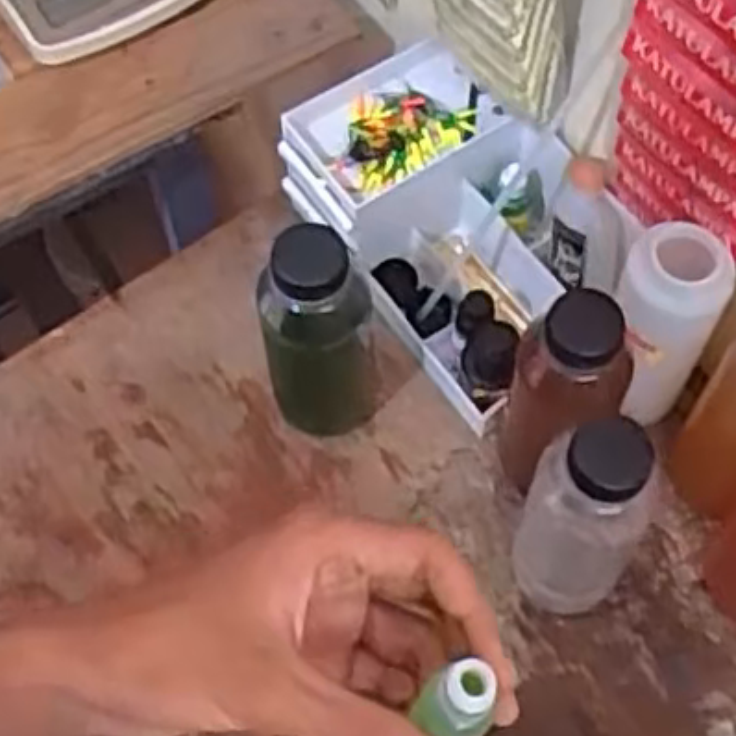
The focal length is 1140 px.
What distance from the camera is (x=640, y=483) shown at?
1.782 ft

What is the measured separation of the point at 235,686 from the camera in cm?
37.4

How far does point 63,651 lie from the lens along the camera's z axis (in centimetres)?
38.1

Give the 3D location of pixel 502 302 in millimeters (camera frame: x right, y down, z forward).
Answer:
(94, -46, 786)

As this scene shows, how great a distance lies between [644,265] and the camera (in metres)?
0.61

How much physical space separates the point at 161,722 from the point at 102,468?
1.269 feet

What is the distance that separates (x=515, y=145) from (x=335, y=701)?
1.527ft

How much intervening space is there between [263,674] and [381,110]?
47.5 centimetres

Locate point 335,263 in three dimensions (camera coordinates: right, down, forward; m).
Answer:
(-0.016, -0.055, 0.590)

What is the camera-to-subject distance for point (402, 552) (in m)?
0.39

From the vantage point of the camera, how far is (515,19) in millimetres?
603

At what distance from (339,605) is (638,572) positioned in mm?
350

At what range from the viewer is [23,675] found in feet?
1.26

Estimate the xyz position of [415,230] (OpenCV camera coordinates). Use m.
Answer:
(0.033, -0.094, 0.764)

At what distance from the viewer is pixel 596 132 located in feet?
2.27

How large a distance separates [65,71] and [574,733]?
535mm

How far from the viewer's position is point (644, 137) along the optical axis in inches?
23.93

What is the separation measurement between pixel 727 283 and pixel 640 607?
21.7 centimetres
